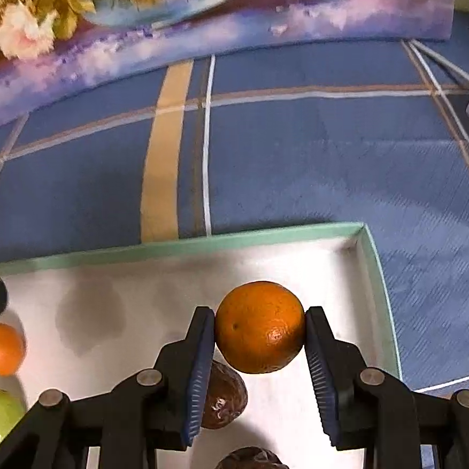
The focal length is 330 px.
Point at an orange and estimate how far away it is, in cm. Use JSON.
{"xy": [261, 316], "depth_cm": 10.9}
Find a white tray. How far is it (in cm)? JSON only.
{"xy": [95, 316], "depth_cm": 19.0}
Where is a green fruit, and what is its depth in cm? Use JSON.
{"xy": [0, 410], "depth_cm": 13.8}
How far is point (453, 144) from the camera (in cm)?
21.0
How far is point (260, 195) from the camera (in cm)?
20.6
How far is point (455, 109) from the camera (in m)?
0.23
